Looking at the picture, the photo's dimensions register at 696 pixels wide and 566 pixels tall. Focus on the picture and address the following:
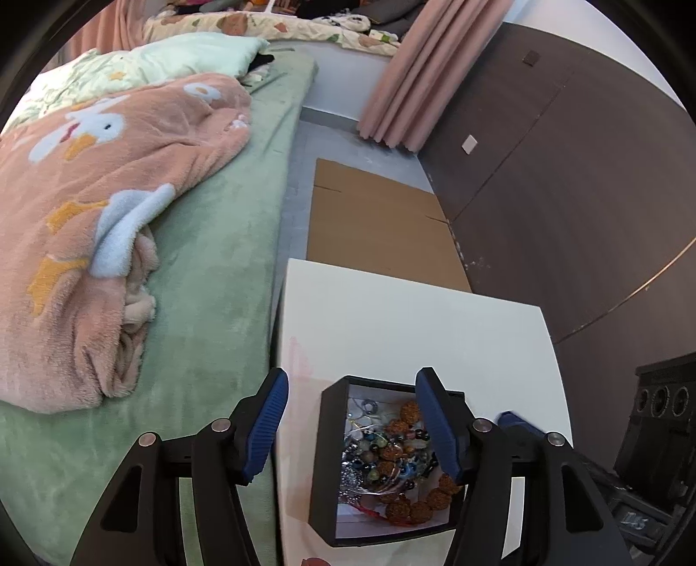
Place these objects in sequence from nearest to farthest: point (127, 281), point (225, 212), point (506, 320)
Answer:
point (127, 281) < point (225, 212) < point (506, 320)

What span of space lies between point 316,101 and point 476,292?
4.454 ft

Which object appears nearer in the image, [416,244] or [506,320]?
[506,320]

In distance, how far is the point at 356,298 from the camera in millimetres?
274

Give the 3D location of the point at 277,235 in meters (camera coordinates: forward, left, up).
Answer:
(0.301, 0.086, 0.079)

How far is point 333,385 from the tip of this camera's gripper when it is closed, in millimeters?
63

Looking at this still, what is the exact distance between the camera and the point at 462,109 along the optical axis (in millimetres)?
1113

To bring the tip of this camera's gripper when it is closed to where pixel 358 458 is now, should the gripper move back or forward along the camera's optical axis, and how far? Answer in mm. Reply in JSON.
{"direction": "forward", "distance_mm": 42}

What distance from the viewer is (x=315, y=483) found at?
0.165 meters

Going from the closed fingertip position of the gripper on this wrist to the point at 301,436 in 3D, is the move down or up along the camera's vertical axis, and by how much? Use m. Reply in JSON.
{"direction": "down", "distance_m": 0.070}

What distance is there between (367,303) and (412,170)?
1442mm

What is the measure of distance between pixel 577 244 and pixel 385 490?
2.785 ft

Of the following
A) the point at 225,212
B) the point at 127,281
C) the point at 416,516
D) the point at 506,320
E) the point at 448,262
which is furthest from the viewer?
the point at 448,262

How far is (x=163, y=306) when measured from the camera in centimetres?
19.7

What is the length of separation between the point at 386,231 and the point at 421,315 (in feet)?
2.651

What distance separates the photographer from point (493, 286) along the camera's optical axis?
3.049ft

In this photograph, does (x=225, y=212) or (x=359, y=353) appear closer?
(x=359, y=353)

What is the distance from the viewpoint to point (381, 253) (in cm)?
97.0

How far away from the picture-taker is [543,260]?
0.711 metres

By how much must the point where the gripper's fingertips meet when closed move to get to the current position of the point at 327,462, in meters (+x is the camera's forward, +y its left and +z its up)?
(0.023, 0.015, -0.070)

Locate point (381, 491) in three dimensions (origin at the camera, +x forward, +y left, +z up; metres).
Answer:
(0.159, -0.023, -0.138)

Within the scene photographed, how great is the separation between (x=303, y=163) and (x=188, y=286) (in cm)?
108.3

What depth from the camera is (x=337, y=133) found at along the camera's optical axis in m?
1.380

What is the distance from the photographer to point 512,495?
21.5 centimetres

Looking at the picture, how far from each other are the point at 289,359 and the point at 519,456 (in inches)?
7.42

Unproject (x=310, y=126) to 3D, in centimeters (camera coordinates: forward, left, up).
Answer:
(132.1, 23.6, 103.3)

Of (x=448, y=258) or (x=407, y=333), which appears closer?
(x=407, y=333)
